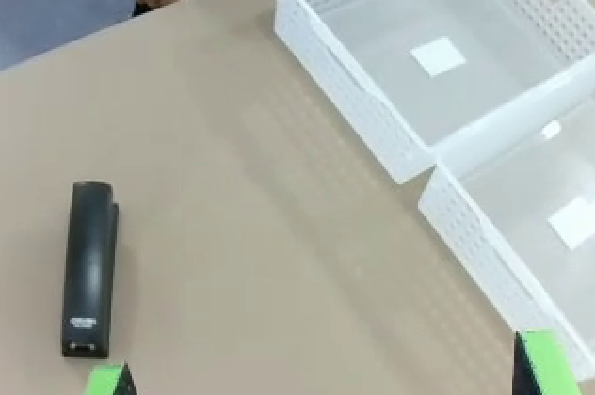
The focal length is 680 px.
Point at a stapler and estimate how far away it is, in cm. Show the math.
Pixel: (89, 269)
Opposite edges: (83, 358), (95, 182)
Size in pixels = √((95 − 83)² + (358 − 182)²) = 176 px
Actual size ≈ 12.1 cm
Depth = focal length × actual size ÷ size in pixels = 680 × 12.1 ÷ 176 = 46.8 cm
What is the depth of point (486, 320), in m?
0.523
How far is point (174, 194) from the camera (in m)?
0.529
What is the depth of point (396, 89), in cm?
62.3
